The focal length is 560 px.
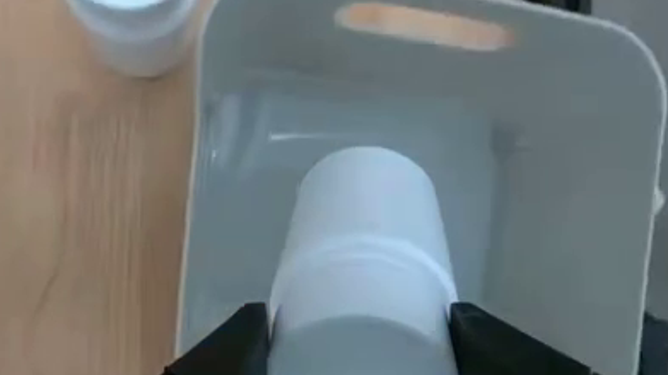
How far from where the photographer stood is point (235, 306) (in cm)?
21.5

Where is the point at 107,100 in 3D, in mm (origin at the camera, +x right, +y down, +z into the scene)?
(-86, -33, 207)

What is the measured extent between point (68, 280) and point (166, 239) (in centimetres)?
3.9

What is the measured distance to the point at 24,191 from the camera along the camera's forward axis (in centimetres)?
19.8

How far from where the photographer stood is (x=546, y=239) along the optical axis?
21.1 centimetres

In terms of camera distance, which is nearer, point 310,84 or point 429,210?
point 429,210

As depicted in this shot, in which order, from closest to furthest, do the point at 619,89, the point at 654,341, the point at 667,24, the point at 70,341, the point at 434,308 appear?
the point at 434,308 < the point at 619,89 < the point at 70,341 < the point at 654,341 < the point at 667,24

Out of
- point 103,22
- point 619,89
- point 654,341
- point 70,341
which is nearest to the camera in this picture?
point 103,22

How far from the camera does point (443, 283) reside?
108 mm

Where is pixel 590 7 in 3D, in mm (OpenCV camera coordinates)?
(108, -76, 246)

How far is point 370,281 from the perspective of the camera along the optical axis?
0.10 meters

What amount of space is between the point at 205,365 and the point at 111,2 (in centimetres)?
10.7

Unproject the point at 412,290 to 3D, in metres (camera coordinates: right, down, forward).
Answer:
(0.014, 0.019, 0.099)

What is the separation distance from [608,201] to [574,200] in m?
0.01

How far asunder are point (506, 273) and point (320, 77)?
11.4 centimetres

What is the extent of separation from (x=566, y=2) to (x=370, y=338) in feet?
0.67

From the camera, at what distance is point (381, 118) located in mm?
233

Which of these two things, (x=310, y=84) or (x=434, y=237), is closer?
(x=434, y=237)

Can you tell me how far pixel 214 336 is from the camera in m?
0.09

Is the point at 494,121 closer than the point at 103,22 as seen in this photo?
No

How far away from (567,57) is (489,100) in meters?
0.04

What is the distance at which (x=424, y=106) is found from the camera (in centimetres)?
23.4

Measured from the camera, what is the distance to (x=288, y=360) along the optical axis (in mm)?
94
